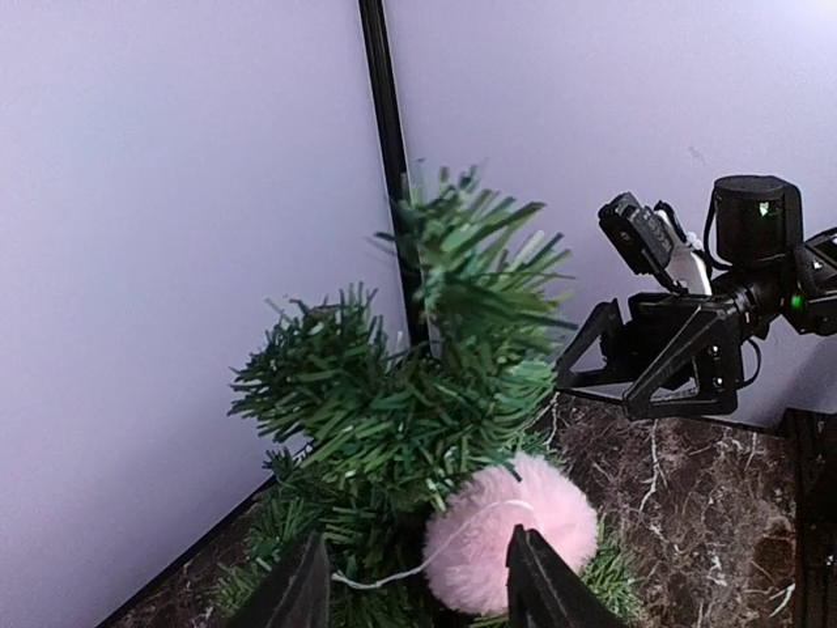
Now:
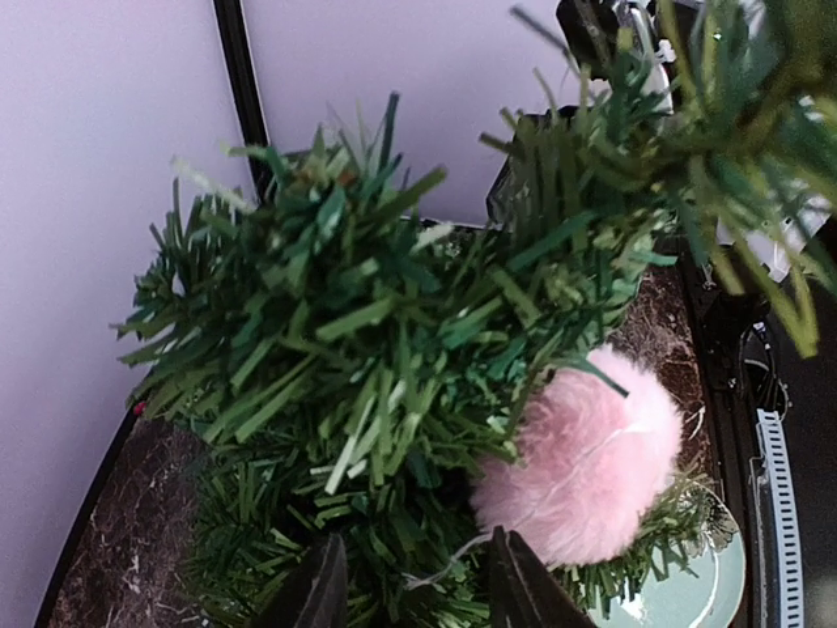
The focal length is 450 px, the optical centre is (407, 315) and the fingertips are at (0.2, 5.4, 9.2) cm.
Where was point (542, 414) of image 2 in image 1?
[466, 486]
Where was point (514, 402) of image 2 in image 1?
[451, 475]
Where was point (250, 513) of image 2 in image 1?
[291, 535]
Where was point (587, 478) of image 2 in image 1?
[476, 532]
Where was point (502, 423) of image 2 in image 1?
[441, 488]
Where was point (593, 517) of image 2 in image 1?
[479, 565]
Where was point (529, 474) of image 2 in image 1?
[446, 524]
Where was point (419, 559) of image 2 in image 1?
[374, 574]
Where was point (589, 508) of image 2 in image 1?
[476, 557]
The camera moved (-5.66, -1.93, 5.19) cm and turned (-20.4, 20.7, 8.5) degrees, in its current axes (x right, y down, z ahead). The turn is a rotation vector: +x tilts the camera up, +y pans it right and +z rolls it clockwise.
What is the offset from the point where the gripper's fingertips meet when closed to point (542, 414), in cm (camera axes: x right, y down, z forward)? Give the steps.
Same point in image 1: (466, 486)
Lens distortion: small
With the camera's turn undone = (466, 486) rotated by (20.4, -20.7, -8.5) degrees = (313, 320)
Shift in x = 313 - 542 = -229 px
Pixels from centre = 313 - 407 = -94 px
Depth = (focal length × move right - pixels from centre × move ahead) / shift = (450 × (-5.66) - (-94) × 5.19) / (-229) = (-2547 - (-487.86)) / (-229) = -2059.14 / (-229) = 9.0 cm
Right of the camera ≈ 2.8 cm
Down from the camera ≈ 2.1 cm
From the fingertips = (right, down, depth) - fingertips = (2.8, 2.1, 9.0) - (0.2, 5.4, 9.2) = (2.6, -3.3, -0.2) cm
Between the fingers? no
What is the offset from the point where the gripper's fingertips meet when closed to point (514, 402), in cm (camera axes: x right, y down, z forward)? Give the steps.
Same point in image 1: (451, 475)
Lens distortion: small
With the camera's turn undone = (451, 475) rotated by (20.4, -20.7, -8.5) degrees = (297, 313)
Shift in x = 297 - 514 = -217 px
Pixels from centre = 297 - 407 = -110 px
Depth = (focal length × move right - pixels from centre × move ahead) / shift = (450 × (-5.66) - (-110) × 5.19) / (-217) = (-2547 - (-570.9)) / (-217) = -1976.1 / (-217) = 9.1 cm
Right of the camera = (x - centre x) × depth / focal length = (514 - 407) × 9.1 / 450 = 2.2 cm
Down from the camera = (y - centre y) × depth / focal length = (402 - 315) × 9.1 / 450 = 1.8 cm
From the fingertips = (right, down, depth) - fingertips = (2.2, 1.8, 9.1) - (0.2, 5.4, 9.2) = (2.0, -3.6, -0.1) cm
Between the fingers? no
